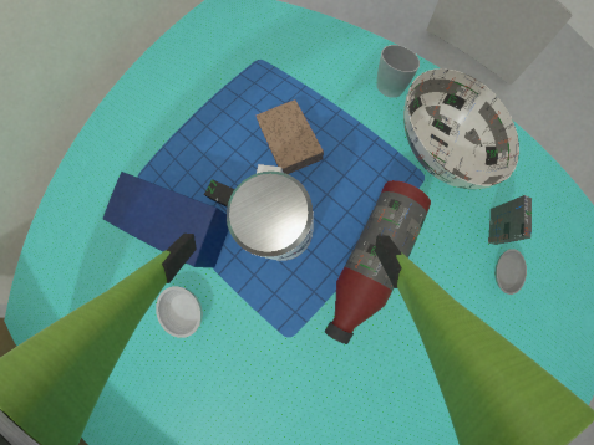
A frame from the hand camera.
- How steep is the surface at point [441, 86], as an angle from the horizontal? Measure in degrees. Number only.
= 70
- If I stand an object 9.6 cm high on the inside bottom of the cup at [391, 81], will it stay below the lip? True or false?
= False
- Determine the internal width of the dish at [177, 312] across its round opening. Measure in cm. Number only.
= 5.9
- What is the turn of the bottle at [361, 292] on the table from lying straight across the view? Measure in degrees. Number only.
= 61
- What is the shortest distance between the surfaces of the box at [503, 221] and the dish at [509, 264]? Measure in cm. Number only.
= 1.4
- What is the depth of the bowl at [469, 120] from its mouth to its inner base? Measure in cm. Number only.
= 7.1
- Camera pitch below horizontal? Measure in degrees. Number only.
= 79
